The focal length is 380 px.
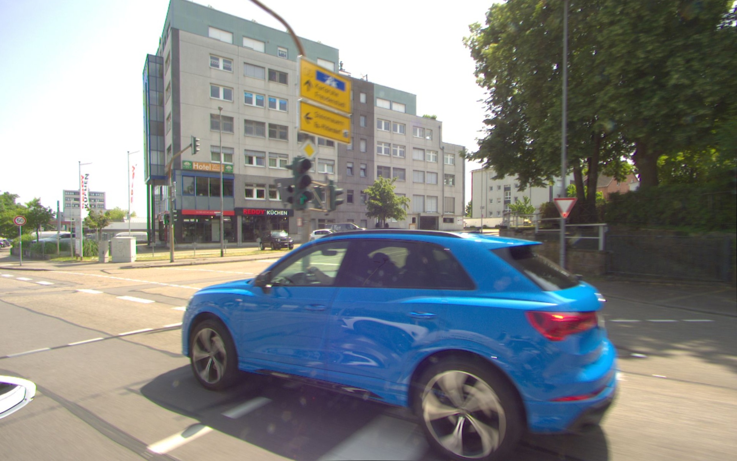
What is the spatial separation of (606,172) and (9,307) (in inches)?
1245

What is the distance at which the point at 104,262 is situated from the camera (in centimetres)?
2369

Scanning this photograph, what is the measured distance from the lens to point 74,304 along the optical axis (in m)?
9.26

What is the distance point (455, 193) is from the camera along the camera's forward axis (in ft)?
191

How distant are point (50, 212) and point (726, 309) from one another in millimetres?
47210

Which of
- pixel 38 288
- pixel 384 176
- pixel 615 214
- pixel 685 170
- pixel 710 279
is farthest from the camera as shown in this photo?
pixel 384 176

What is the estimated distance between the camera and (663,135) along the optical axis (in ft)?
41.5

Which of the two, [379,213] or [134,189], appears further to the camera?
[379,213]

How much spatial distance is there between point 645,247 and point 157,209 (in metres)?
50.4

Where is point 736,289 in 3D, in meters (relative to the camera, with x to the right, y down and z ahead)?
(9.77, 1.32, 10.01)

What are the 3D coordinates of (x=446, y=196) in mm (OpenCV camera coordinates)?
(11695, -5986, 57089)

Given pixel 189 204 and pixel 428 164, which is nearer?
pixel 189 204

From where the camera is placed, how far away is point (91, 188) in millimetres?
28526

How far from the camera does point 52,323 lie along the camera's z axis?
7.10m

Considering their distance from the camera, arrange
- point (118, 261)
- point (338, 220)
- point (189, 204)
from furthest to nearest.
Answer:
point (338, 220) > point (189, 204) > point (118, 261)

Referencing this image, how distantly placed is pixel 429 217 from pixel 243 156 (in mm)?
29511

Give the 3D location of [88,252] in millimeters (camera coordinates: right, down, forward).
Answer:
(-22210, 1104, 29778)

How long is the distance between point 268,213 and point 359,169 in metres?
13.2

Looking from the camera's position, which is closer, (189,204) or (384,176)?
(189,204)

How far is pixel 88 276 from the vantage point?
53.1ft

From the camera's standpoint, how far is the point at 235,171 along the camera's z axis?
39257mm

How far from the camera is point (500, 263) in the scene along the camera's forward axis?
104 inches

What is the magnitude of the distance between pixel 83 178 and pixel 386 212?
2755 centimetres
